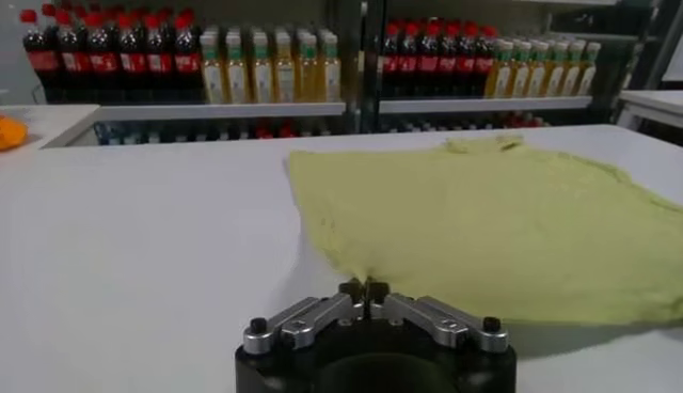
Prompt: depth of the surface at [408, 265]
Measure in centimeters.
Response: 33.1

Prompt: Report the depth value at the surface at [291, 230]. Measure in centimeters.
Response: 40.4

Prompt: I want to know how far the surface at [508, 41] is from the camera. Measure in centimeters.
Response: 124.2

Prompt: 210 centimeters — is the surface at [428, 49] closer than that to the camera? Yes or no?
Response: Yes.

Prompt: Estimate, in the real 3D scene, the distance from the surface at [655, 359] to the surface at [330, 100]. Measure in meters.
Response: 1.018

